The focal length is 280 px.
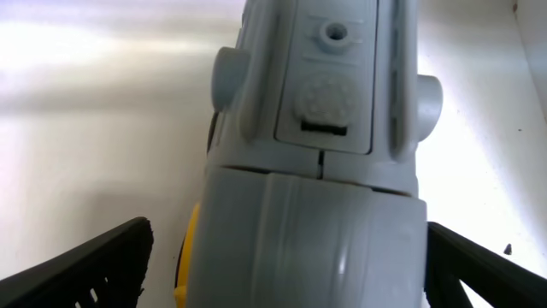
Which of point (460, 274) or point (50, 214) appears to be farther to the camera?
point (50, 214)

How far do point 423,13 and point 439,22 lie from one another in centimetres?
1.7

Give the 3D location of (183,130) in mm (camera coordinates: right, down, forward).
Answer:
(-65, -19, 215)

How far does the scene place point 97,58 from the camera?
0.234 metres

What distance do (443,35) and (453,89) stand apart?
5.7cm

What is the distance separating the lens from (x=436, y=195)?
0.663 feet

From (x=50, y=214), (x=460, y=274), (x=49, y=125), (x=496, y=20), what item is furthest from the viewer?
(x=496, y=20)

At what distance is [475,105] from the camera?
0.228 meters

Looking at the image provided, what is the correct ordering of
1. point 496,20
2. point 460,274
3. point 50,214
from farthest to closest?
point 496,20 → point 50,214 → point 460,274

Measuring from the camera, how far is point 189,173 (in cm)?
20.5

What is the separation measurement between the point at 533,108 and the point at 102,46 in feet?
1.205

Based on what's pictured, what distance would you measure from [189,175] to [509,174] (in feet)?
0.792

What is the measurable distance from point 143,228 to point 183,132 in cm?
12.9

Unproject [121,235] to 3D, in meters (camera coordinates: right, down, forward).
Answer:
(-0.045, 0.025, 0.085)

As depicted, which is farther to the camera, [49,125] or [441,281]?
[49,125]

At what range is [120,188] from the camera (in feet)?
0.658

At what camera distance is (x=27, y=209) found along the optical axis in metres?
0.195

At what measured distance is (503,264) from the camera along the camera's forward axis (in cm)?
6.8

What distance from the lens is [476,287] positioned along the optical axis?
2.72 inches

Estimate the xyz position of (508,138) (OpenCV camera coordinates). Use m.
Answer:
(0.192, -0.013, 0.218)

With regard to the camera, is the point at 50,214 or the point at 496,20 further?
the point at 496,20

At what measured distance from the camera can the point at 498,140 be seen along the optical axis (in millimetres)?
217

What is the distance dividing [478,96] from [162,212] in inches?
10.59
